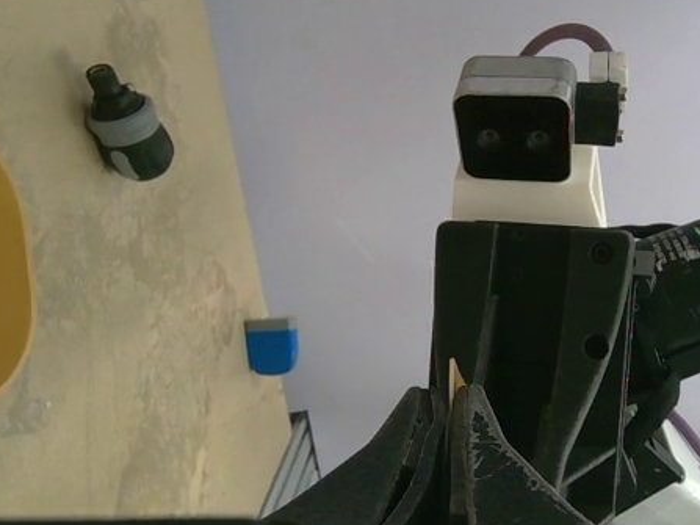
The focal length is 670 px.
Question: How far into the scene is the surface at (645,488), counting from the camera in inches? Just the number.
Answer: 12.8

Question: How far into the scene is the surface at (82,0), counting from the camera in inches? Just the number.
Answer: 17.2

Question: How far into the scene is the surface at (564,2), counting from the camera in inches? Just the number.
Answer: 23.5

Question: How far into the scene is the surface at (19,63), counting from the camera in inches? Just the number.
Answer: 14.8

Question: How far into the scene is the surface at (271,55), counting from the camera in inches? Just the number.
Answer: 25.5

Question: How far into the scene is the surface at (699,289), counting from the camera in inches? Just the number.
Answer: 11.2

